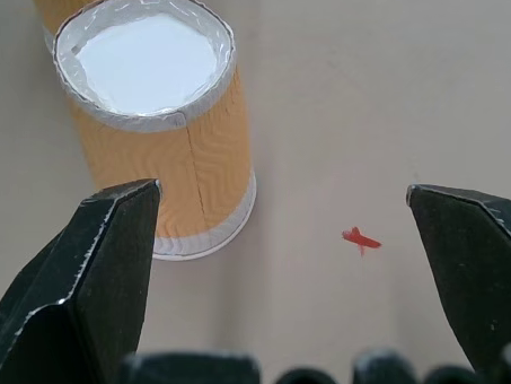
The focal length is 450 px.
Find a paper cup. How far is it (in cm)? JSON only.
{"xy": [143, 58], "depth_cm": 14.1}
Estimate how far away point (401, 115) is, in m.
0.23
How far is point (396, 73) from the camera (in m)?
0.25
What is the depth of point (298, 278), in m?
0.18
